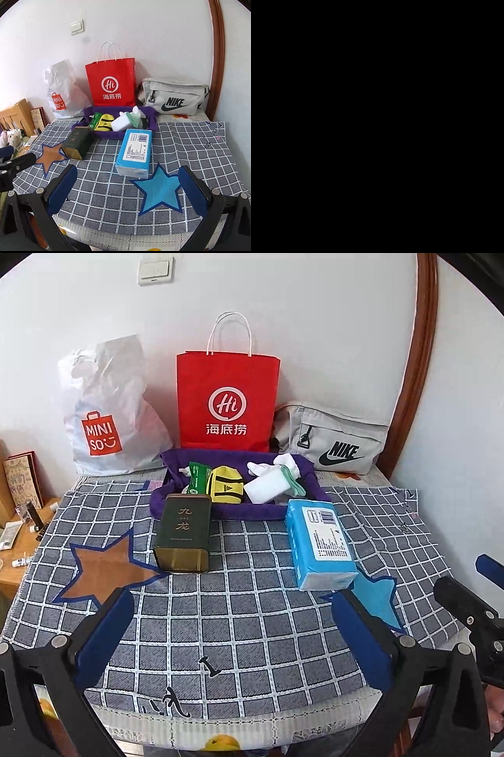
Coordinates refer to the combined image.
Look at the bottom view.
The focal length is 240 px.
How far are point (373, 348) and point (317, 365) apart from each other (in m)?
0.218

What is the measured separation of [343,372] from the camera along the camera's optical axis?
2.000 feet

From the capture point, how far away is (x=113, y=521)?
0.406 metres

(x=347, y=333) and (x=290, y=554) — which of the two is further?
(x=347, y=333)

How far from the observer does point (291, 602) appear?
33.2cm

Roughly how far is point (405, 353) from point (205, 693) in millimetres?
1013

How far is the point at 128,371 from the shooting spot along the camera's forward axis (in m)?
0.363

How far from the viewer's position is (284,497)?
48.7 centimetres

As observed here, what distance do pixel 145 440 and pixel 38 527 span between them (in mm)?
503

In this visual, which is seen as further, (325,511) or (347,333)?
(347,333)

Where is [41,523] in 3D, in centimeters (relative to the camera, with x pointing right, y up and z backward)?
(-68.0, -4.6, -55.0)

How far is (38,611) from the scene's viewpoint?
0.229 metres

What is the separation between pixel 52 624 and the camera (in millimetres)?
224

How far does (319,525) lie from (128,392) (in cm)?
43.3

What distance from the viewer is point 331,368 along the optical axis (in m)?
0.600

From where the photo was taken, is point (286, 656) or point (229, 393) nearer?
point (286, 656)

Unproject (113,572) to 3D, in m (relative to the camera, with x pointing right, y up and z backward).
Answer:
(-0.219, -0.105, -0.322)

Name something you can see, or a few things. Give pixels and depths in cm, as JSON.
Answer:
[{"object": "purple cloth basket", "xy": [233, 512], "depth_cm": 43.6}, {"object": "grey Nike bag", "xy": [334, 443], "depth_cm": 59.6}, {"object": "brown star", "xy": [105, 569], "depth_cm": 32.2}, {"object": "green packet", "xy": [198, 478], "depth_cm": 50.6}, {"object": "dark green tin box", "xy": [182, 532], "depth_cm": 33.0}, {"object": "red paper bag", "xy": [227, 403], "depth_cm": 51.1}]
